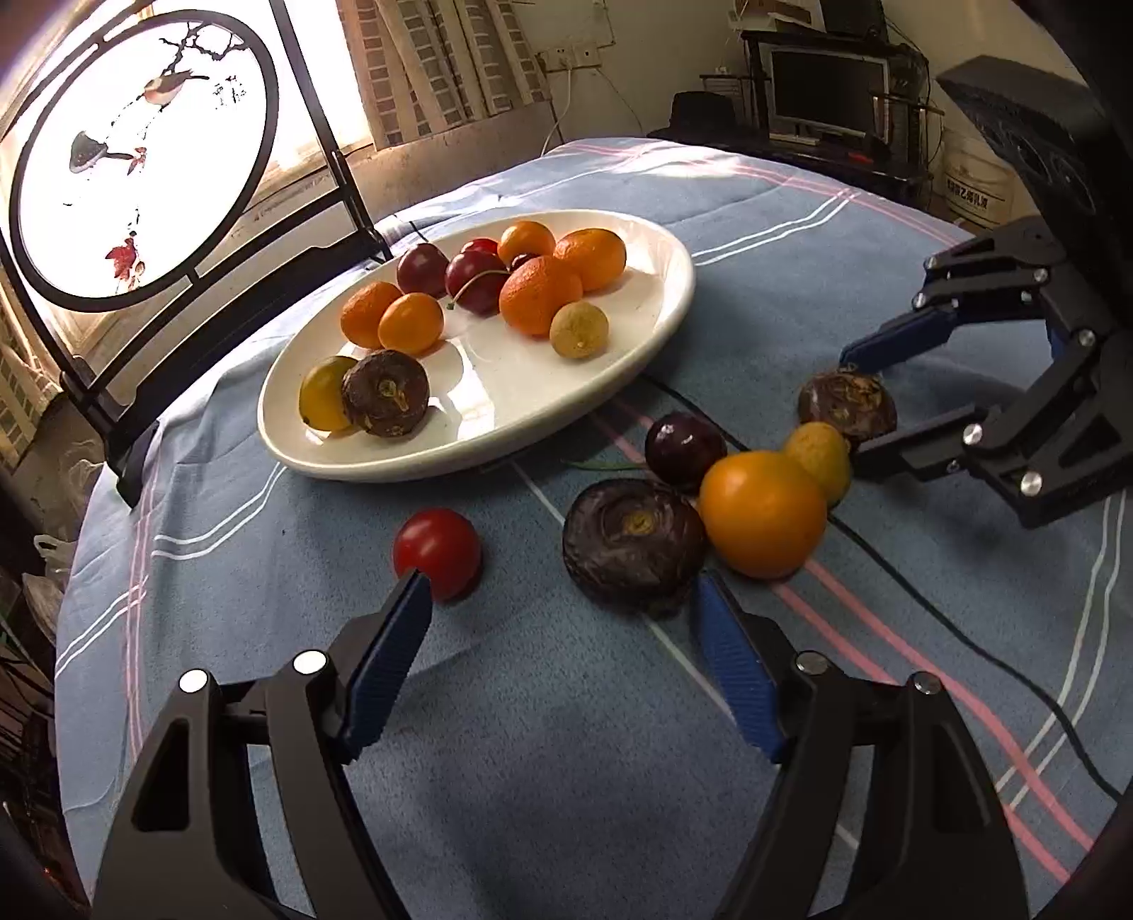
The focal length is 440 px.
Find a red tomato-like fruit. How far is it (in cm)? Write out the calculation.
Location: (438, 541)
Edge pixels: (401, 527), (475, 576)
Size in pixels = √((475 − 401)² + (576 − 527)²) = 89 px
Actual size ≈ 2.9 cm
Depth = focal length × actual size ÷ size in pixels = 440 × 2.9 ÷ 89 = 14.3 cm
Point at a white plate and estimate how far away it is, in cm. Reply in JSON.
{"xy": [501, 388], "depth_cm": 20.2}
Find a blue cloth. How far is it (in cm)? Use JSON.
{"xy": [560, 765], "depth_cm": 9.9}
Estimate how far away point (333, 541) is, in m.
0.165
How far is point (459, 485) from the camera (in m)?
0.175
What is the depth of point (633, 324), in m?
0.207
